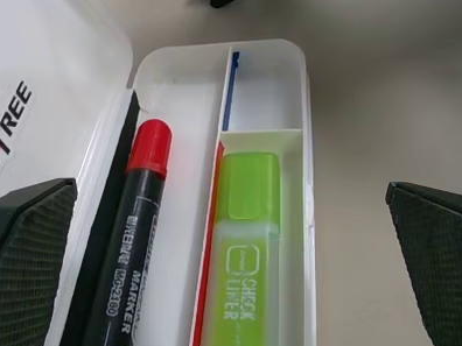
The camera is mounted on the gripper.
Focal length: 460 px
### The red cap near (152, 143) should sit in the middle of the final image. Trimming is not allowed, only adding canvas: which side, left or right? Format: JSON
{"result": "left"}

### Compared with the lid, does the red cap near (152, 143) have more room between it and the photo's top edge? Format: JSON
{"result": "no"}

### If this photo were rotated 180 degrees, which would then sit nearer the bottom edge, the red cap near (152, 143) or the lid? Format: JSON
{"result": "the red cap"}

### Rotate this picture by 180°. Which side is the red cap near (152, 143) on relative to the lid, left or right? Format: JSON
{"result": "right"}

